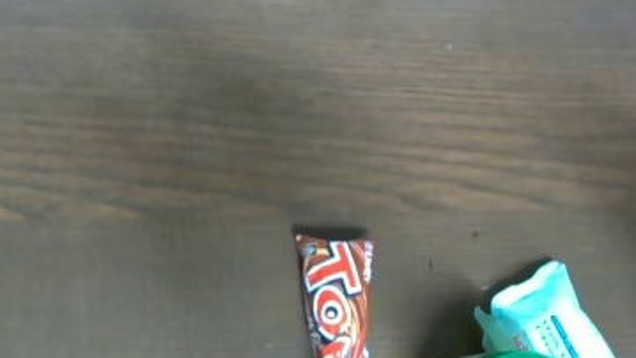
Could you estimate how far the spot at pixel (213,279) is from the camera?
Its depth is about 345 mm.
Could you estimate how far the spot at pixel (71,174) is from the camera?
Its depth is about 351 mm.
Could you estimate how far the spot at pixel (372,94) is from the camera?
Its depth is about 415 mm.
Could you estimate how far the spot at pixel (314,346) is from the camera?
Its depth is about 326 mm.
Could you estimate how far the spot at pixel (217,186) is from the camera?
Its depth is about 367 mm.
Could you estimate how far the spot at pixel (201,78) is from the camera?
Its depth is about 394 mm.
